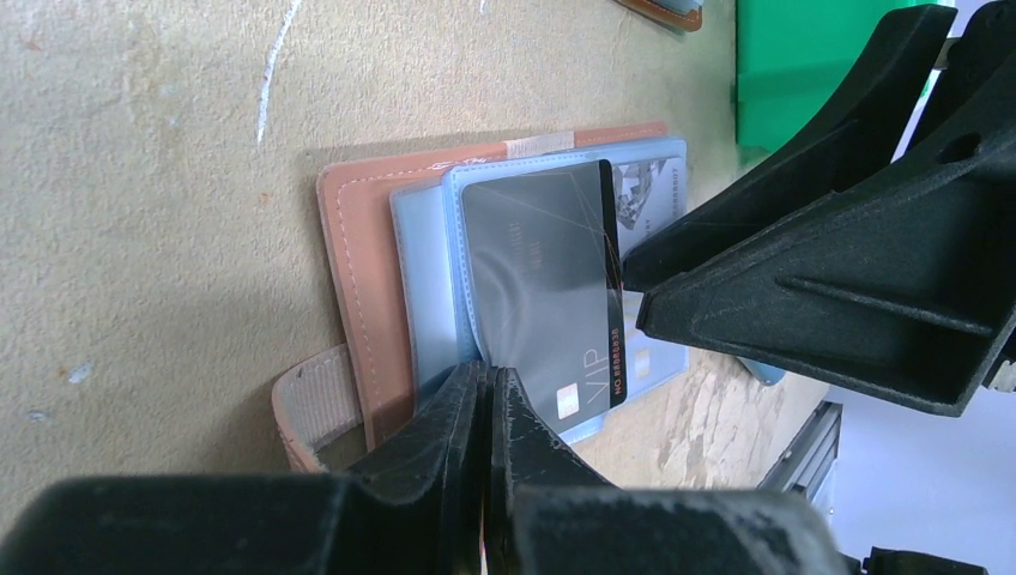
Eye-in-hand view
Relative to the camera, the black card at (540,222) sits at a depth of 15.0 cm.
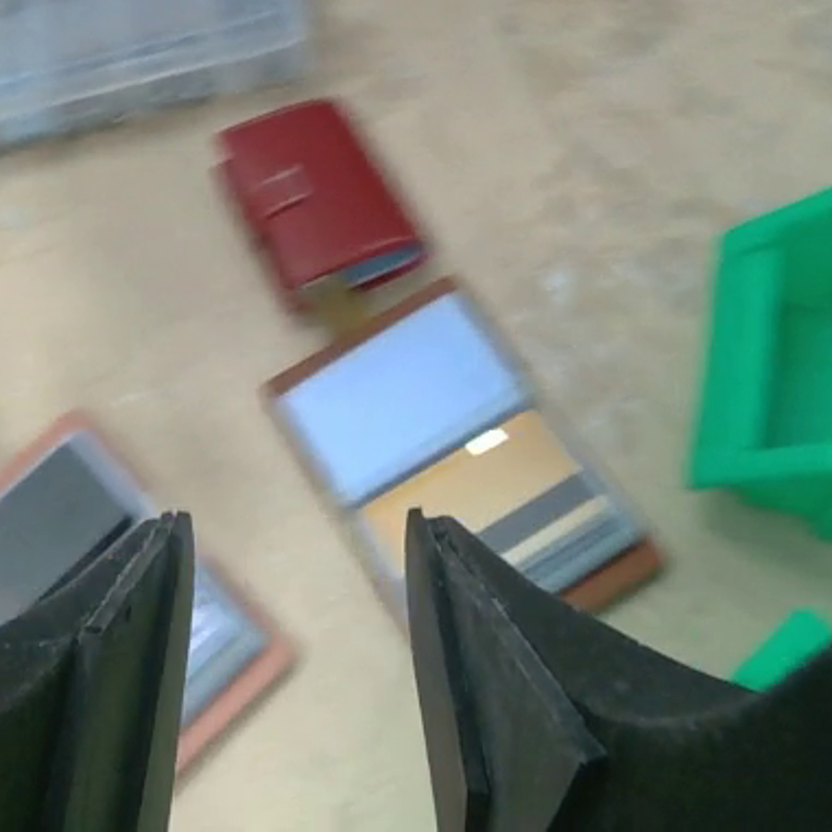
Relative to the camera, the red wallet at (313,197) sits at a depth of 45.7 cm.
